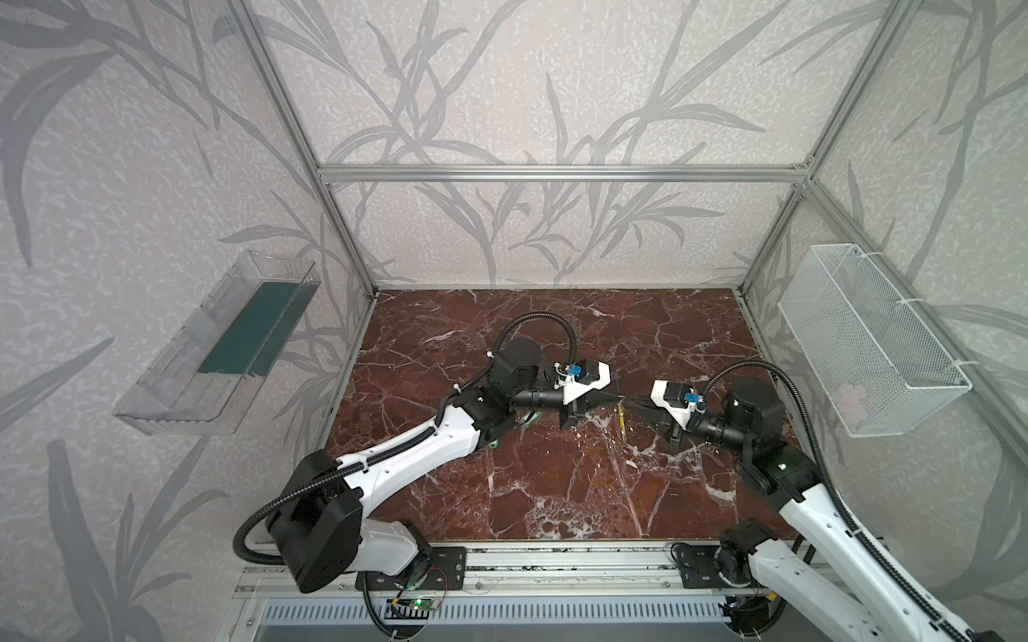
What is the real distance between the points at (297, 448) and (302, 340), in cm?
25.1
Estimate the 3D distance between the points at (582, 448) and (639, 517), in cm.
18.2
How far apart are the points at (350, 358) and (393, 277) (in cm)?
28.3
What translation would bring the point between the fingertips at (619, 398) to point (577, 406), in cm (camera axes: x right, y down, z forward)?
-7.6, 0.2, -5.5
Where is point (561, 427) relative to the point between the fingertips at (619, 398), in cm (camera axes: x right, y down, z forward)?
-10.0, 4.3, -2.3
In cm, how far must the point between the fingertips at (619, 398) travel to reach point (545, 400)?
13.5
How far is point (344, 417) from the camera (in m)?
0.962
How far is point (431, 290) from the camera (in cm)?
123.9
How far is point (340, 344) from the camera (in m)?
1.122
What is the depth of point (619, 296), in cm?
122.5
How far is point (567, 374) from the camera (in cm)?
59.2
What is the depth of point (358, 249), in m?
1.141
